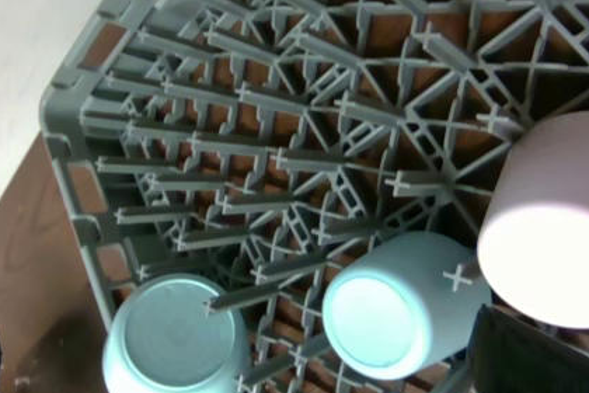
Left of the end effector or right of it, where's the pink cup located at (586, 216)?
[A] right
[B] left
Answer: [A] right
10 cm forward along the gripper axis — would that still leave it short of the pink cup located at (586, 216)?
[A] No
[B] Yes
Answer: [A] No
